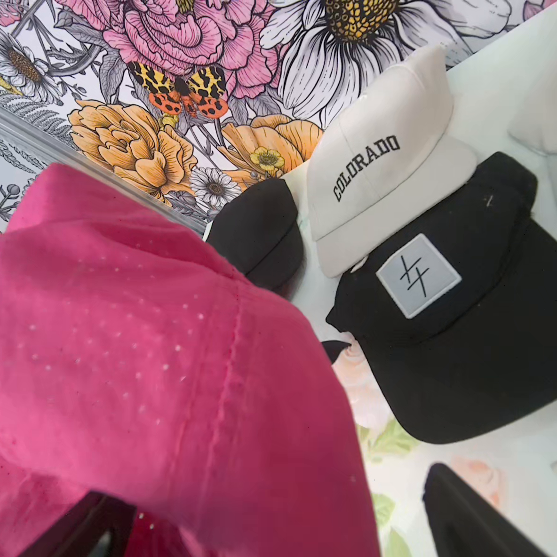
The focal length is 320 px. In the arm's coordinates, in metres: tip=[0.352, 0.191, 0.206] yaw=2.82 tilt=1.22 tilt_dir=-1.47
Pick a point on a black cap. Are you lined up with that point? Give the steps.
Black cap: at (487, 326)
Spot straight below the gripper: (505, 496)
Gap right in the picture ≈ 0.027 m (as if seen from straight overhead; perspective puts the point's pixel left of the landing spot)
Gap up in the picture ≈ 0.099 m
Picture right, in the arm's axes = (cos(yaw), sin(yaw)) = (cos(2.82), sin(2.82)) = (-0.949, 0.316)
Picture up, in the arm's axes = (-sin(yaw), cos(yaw)) = (-0.316, -0.949)
Move = gap right × picture right + gap up × picture up = 0.027 × (-0.949, 0.316) + 0.099 × (-0.316, -0.949) = (-0.057, -0.085) m
New position = tip + move = (0.352, 0.191) + (-0.057, -0.085) = (0.295, 0.106) m
Length of the move = √((-0.057)² + (-0.085)²) = 0.102 m
Lined up (within 0.02 m)? 0.102 ≥ 0.02, so no
